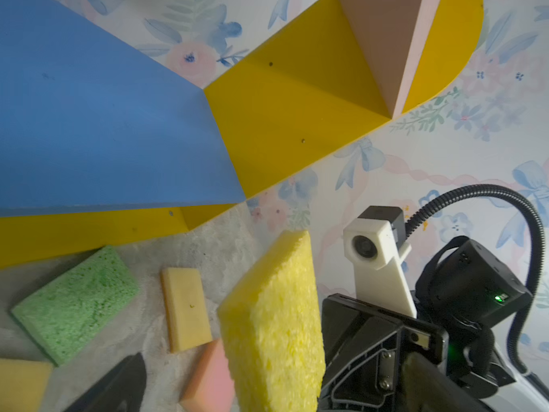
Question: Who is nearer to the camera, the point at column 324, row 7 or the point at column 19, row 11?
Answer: The point at column 19, row 11

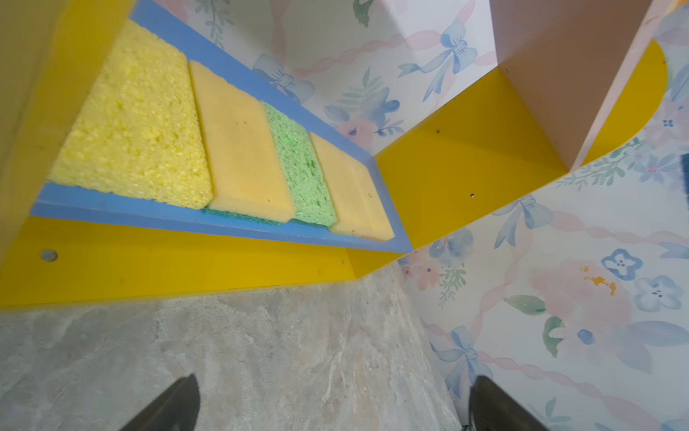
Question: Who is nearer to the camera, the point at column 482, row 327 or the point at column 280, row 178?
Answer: The point at column 280, row 178

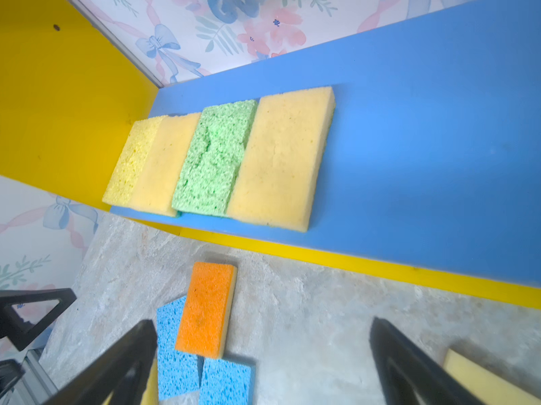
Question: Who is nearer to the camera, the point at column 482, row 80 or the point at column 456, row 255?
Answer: The point at column 456, row 255

